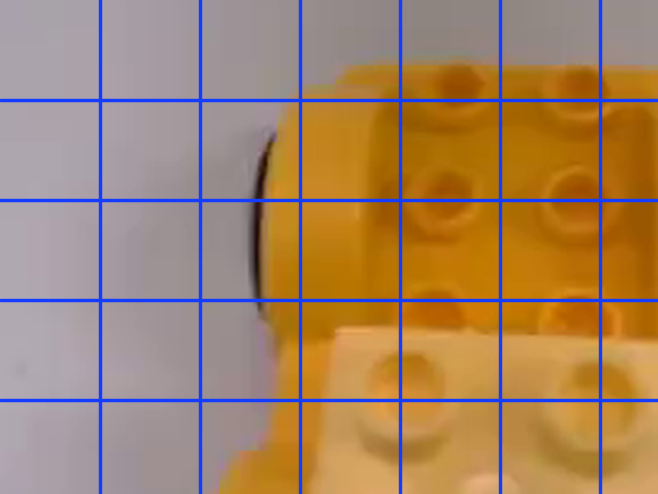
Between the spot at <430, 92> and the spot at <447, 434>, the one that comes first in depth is the spot at <447, 434>.
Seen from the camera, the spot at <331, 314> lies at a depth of 109 mm.
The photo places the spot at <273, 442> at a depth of 99 mm.
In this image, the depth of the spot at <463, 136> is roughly 118 mm.
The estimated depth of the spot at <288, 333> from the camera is 111 mm.
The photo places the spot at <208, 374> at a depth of 133 mm.
